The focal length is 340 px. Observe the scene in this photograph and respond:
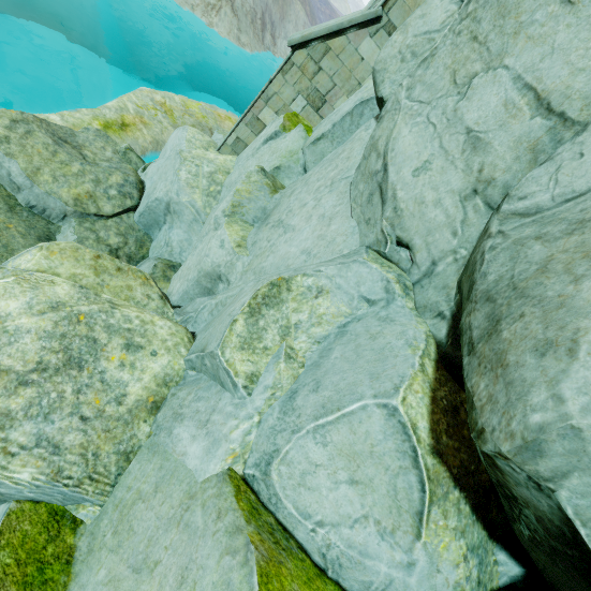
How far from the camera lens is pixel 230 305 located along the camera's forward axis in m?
3.31

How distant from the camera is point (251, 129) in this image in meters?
9.71

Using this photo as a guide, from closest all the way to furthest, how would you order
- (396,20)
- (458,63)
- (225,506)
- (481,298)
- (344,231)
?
(481,298) → (225,506) → (458,63) → (344,231) → (396,20)

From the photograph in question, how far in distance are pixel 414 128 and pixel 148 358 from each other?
3.21 meters

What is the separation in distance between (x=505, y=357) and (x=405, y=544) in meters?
1.24

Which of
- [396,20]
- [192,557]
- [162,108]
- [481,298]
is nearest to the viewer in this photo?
[481,298]

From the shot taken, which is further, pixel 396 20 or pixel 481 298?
pixel 396 20

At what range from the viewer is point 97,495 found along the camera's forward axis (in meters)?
2.48

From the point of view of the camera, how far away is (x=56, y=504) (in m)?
2.46

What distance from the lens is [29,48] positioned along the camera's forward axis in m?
14.9

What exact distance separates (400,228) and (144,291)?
336 centimetres

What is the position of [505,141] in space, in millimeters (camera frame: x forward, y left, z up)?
(2576, -1527, 1133)

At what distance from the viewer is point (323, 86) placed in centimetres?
870

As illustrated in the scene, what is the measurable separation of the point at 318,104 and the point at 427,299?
8.09 meters

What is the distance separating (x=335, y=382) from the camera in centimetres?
233

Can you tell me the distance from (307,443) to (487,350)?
123 centimetres

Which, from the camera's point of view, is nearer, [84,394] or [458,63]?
[84,394]

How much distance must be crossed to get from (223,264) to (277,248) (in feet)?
3.67

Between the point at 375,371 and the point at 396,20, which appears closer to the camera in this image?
the point at 375,371

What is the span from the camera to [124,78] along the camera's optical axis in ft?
60.8

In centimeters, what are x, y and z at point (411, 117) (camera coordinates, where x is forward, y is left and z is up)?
(320, -106, 165)

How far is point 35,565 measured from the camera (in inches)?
84.5

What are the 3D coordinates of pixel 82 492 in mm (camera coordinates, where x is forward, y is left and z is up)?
(2438, 1556, -1430)
